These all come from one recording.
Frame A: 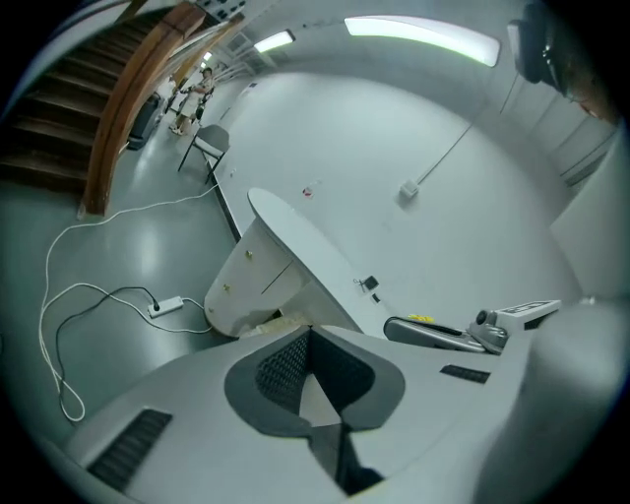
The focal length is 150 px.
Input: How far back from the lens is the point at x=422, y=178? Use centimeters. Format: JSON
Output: {"estimate_cm": 75.5}
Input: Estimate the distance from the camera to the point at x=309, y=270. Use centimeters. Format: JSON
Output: {"estimate_cm": 43.5}
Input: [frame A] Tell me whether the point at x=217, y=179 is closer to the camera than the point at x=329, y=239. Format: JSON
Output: {"estimate": false}
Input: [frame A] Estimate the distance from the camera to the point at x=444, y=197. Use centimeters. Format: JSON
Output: {"estimate_cm": 69.5}
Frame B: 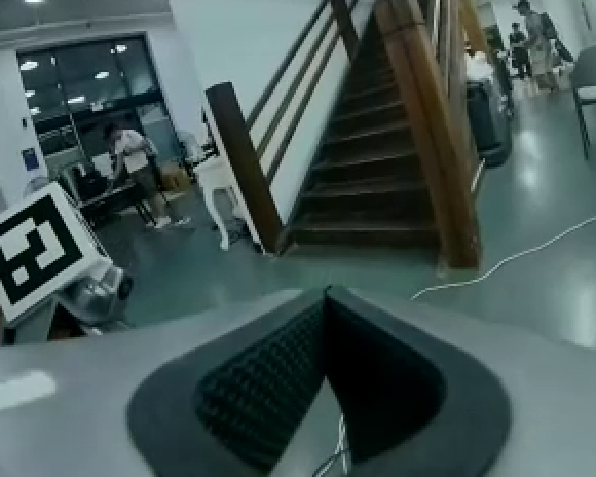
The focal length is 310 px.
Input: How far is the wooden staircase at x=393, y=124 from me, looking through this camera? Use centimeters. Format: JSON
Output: {"estimate_cm": 226.4}
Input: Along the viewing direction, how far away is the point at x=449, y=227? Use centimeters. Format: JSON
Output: {"estimate_cm": 140.9}
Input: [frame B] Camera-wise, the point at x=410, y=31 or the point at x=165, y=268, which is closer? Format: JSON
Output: {"estimate": "point at x=410, y=31"}
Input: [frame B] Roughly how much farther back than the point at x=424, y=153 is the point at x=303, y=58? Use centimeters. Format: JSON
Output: {"estimate_cm": 140.2}
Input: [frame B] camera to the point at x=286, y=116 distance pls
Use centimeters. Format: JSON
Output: {"estimate_cm": 252.9}
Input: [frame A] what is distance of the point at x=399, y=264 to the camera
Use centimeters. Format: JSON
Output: {"estimate_cm": 80.7}
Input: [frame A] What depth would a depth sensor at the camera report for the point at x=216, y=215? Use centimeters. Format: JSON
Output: {"estimate_cm": 150.8}
